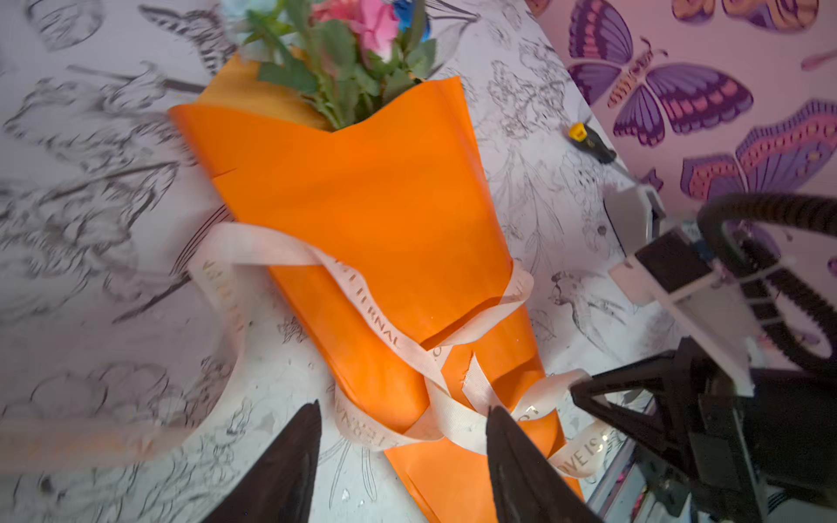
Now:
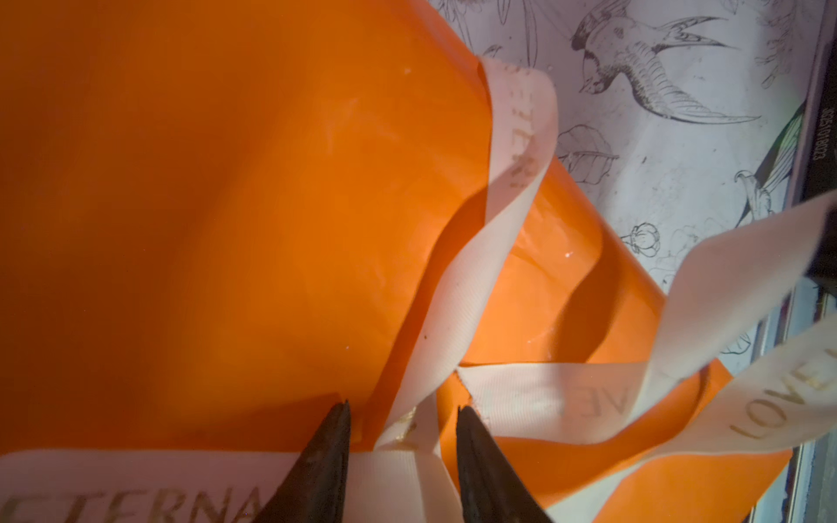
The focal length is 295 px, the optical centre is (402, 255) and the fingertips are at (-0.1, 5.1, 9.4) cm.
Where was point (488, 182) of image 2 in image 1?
[502, 295]
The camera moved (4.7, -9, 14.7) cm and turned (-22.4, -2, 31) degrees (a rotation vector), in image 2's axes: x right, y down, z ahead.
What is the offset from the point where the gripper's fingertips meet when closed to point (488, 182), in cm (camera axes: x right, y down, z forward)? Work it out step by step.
Same point in image 1: (502, 295)
Lens distortion: small, but non-square pixels can throw off triangulation
Estimated depth ≈ 9.9 cm
Right of the camera ≈ 2.9 cm
Down from the camera ≈ -2.3 cm
Offset = (right, down, depth) - fingertips = (2.9, -2.3, 9.9) - (-0.1, 5.1, 9.4) = (3.0, -7.4, 0.5) cm
Is that point where the fingertips would close? no
